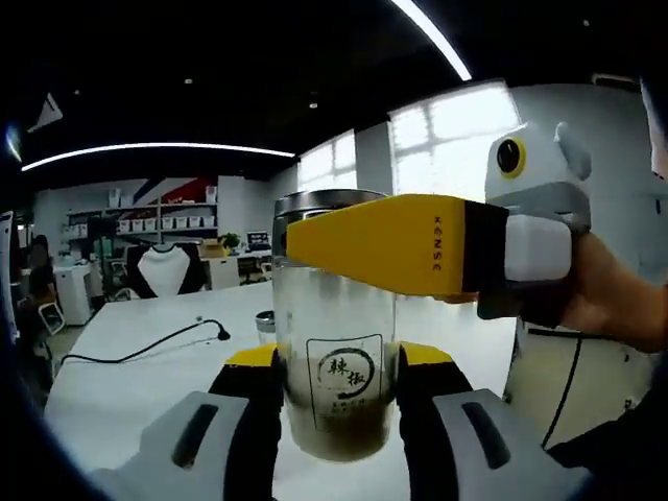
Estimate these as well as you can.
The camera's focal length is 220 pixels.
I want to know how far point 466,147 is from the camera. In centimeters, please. approx. 192.5 cm
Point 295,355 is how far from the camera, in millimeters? approx. 79 mm
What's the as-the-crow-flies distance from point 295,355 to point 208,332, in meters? approx. 0.599 m
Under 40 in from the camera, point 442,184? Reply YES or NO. NO
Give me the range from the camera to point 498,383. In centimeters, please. approx. 25.6 cm
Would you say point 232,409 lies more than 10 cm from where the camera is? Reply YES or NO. NO
